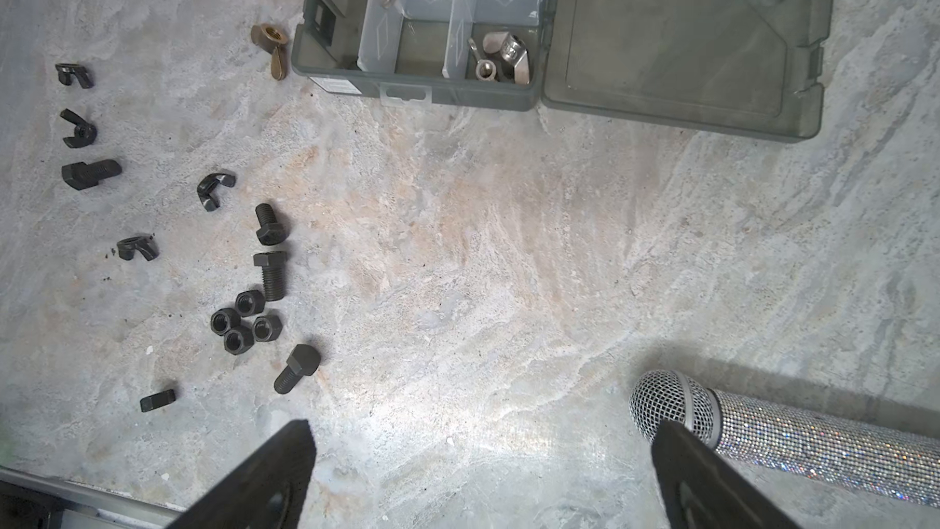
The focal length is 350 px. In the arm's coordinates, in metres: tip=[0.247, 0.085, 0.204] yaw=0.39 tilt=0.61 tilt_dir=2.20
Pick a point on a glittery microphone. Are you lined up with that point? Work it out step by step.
Glittery microphone: pixel (808, 439)
Spot straight below the gripper: (518, 334)
Gap right in the picture ≈ 0.182 m
Gap up in the picture ≈ -0.052 m
Picture right, in the arm's axes = (cos(yaw), sin(yaw)) = (cos(0.39), sin(0.39)) = (0.925, 0.380)
Picture up, in the arm's axes = (-sin(yaw), cos(yaw)) = (-0.380, 0.925)
Move = gap right · picture right + gap up · picture up = 0.182 · (0.925, 0.380) + (-0.052) · (-0.380, 0.925) = (0.188, 0.021) m
New position = tip + move = (0.247, 0.085) + (0.188, 0.021) = (0.435, 0.106) m
Distance to move = √(0.188² + 0.021²) = 0.189 m
Lined up (within 0.02 m)? 0.189 ≥ 0.02, so no
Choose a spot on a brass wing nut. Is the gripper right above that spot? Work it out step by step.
Brass wing nut: pixel (272, 50)
Spot straight below the gripper: (518, 334)
Gap right in the picture ≈ -0.226 m
Gap up in the picture ≈ 0.247 m
Picture right, in the arm's axes = (cos(yaw), sin(yaw)) = (cos(0.39), sin(0.39)) = (0.925, 0.380)
Picture up, in the arm's axes = (-sin(yaw), cos(yaw)) = (-0.380, 0.925)
Move = gap right · picture right + gap up · picture up = -0.226 · (0.925, 0.380) + 0.247 · (-0.380, 0.925) = (-0.303, 0.143) m
New position = tip + move = (0.247, 0.085) + (-0.303, 0.143) = (-0.056, 0.228) m
Distance to move = √((-0.303)² + 0.143²) = 0.335 m
Lined up (within 0.02 m)? 0.335 ≥ 0.02, so no
